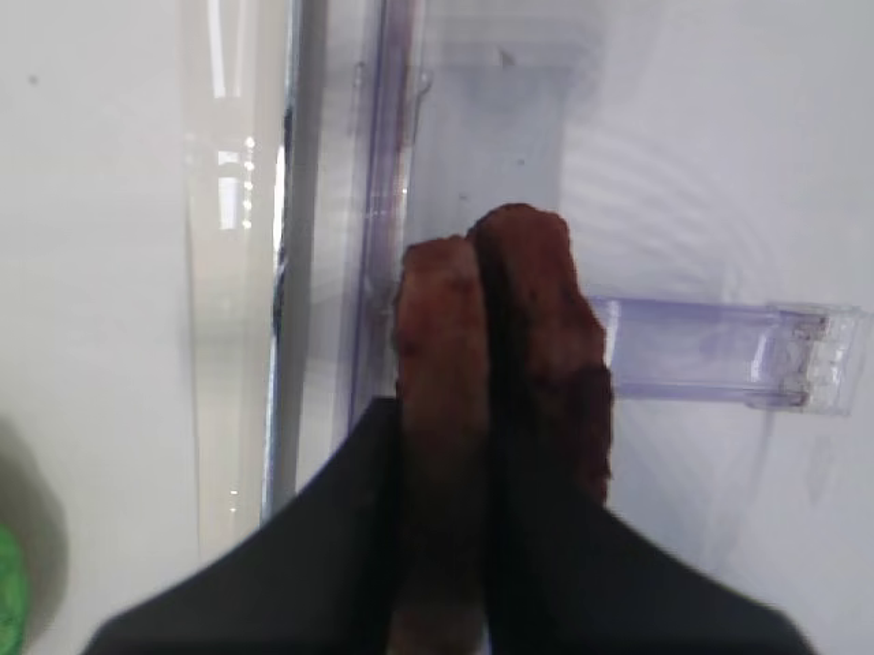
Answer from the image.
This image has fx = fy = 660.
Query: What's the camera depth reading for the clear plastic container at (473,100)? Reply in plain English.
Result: Maybe 0.193 metres.
